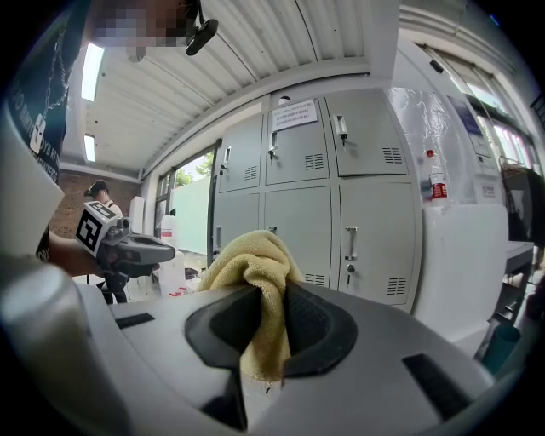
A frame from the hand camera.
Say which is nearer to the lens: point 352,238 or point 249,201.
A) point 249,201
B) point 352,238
B
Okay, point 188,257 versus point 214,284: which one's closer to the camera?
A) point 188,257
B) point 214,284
B
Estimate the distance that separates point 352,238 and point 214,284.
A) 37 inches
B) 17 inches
B
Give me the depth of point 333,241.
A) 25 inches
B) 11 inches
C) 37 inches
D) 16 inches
D
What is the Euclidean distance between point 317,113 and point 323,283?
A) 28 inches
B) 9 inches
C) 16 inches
A
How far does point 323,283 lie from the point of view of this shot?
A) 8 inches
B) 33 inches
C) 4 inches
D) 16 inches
D
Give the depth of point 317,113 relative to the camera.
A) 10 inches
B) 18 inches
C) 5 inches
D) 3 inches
B
